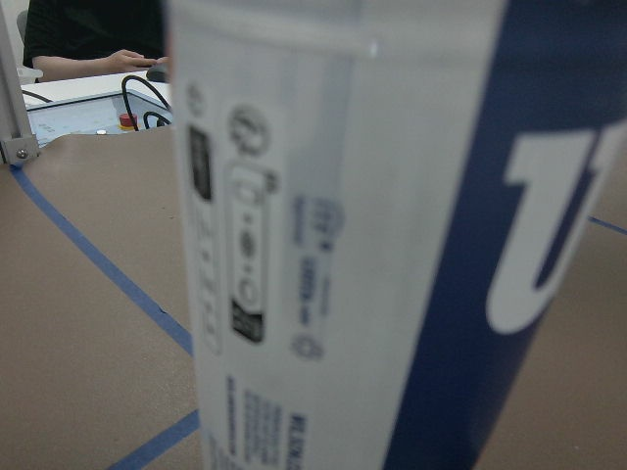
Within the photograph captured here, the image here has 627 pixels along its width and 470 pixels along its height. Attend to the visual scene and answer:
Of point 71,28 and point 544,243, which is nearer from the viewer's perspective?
point 544,243

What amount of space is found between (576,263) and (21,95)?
0.535 metres

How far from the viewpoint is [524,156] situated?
8.0 centimetres

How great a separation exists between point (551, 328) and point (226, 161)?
0.999ft

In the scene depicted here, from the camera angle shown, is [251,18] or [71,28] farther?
[71,28]

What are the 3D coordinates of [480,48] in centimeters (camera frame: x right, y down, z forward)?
(2.6, -3.0, 7.2)

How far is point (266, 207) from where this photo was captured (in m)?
0.082

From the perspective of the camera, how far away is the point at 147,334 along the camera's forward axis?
0.925 feet

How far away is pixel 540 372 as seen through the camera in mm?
280

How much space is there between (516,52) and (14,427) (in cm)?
26.4

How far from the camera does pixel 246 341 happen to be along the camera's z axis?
94 millimetres

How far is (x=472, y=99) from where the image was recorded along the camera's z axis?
7.3 cm

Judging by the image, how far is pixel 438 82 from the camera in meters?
0.071

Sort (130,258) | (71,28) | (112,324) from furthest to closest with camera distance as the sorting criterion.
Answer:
(71,28)
(130,258)
(112,324)

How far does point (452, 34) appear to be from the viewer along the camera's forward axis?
0.232ft

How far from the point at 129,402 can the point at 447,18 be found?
9.41 inches

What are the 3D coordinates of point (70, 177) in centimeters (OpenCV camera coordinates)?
(-24.0, -5.8, 44.7)

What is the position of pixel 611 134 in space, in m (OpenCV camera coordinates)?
(0.061, -0.021, 0.093)

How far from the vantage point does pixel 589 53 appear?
7.6 centimetres

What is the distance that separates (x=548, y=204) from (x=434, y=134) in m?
0.030

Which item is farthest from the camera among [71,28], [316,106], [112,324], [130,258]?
[71,28]

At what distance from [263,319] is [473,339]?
0.043m
